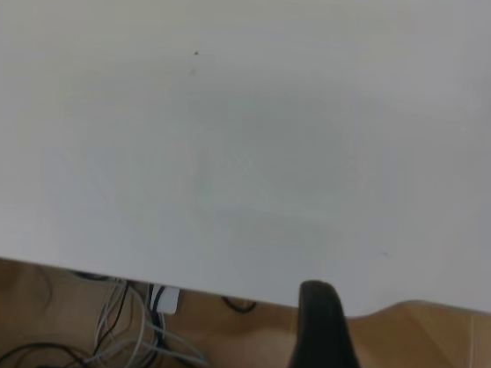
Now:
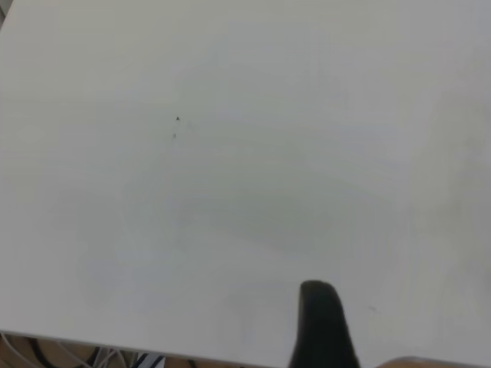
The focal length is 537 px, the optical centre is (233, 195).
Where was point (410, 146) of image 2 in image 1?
[434, 88]
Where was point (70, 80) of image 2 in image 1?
[84, 9]
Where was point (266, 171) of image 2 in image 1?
[284, 112]
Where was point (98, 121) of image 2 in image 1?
[114, 56]
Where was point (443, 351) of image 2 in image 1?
[447, 296]
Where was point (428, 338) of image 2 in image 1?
[433, 283]
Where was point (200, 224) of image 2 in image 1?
[216, 166]
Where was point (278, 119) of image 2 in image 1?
[298, 56]
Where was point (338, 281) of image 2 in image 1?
[350, 226]
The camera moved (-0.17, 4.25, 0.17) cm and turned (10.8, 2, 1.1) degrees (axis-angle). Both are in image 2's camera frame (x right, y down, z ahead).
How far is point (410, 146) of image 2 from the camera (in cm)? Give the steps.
Match in image 1: (434, 88)
Lens distortion: small
With the camera's turn undone = (434, 88) rotated by (-10.8, -2, -1.1) degrees = (408, 188)
Parallax in y = 188 - 146 = 42 px
Pixels from centre = 188 - 195 = -7 px
Depth = (focal length · move down - pixels from centre · move ahead) / parallax = (537 · 4.25 - (-7) · 0.17) / 42 = (2282.25 - (-1.19)) / 42 = 2283.44 / 42 = 54.4 cm
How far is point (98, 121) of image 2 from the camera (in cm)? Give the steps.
Match in image 1: (114, 56)
Lens distortion: small
With the camera's turn undone = (114, 56) rotated by (-10.8, -2, -1.1) degrees = (96, 162)
Parallax in y = 162 - 121 = 41 px
Pixels from centre = 162 - 195 = -33 px
Depth = (focal length · move down - pixels from centre · move ahead) / parallax = (537 · 4.25 - (-33) · 0.17) / 41 = (2282.25 - (-5.61)) / 41 = 2287.86 / 41 = 55.8 cm
